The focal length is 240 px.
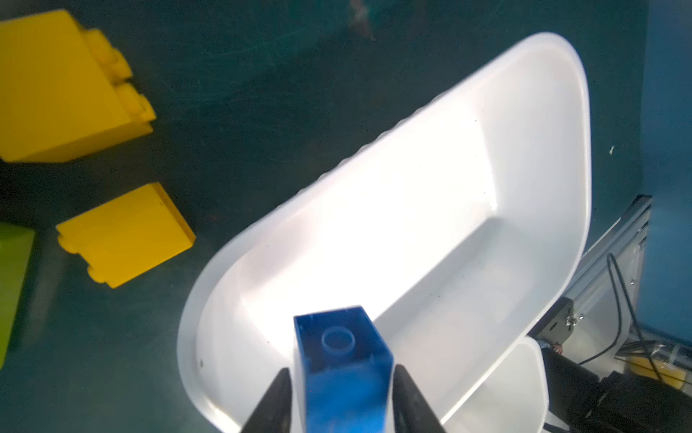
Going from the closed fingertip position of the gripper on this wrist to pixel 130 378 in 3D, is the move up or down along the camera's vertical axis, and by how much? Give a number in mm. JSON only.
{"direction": "down", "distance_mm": 25}

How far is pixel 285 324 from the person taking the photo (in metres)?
0.163

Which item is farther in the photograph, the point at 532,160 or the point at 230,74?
the point at 532,160

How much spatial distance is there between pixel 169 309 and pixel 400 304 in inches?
6.36

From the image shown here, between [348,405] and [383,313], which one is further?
[383,313]

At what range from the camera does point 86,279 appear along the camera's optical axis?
11.8 cm

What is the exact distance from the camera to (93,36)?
0.084 meters

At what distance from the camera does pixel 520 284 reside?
7.56 inches

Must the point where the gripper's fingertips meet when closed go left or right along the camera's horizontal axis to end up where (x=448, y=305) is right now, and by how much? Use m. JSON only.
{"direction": "right", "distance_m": 0.093}

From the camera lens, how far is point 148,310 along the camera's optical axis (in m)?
0.132

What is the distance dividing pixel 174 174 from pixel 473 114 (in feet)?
0.647

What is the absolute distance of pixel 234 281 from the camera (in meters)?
0.137

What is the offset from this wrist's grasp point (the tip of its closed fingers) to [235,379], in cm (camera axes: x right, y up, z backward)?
(-4.9, -1.3, -2.1)

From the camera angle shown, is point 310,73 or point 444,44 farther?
point 444,44

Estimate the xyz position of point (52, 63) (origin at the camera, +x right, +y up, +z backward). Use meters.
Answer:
(-0.094, 0.052, -0.079)

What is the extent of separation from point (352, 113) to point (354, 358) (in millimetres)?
129

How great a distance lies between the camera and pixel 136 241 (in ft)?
0.361

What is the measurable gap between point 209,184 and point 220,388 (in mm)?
91

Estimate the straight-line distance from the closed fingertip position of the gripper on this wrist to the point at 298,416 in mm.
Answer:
35

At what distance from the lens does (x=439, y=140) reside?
0.179 m

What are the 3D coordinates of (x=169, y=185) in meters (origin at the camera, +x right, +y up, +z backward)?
(-0.087, 0.023, -0.122)

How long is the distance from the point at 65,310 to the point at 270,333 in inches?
3.94

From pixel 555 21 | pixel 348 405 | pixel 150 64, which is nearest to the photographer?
pixel 348 405

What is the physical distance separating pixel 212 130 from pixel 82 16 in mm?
56

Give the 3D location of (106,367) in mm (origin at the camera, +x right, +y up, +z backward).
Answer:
(-127, -67, -130)

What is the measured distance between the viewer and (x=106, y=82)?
0.279 ft

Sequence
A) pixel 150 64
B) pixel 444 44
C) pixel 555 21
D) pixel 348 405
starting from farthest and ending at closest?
1. pixel 555 21
2. pixel 444 44
3. pixel 150 64
4. pixel 348 405
